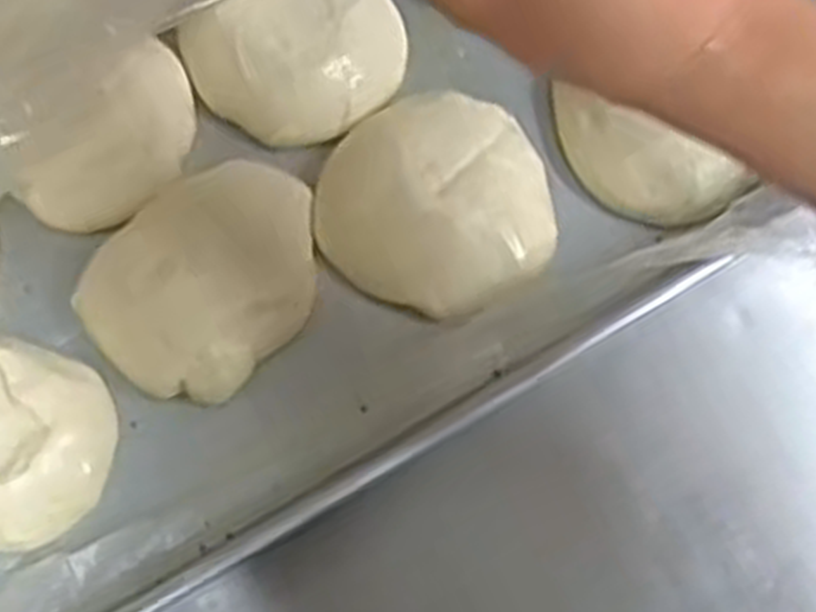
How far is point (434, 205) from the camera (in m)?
0.562
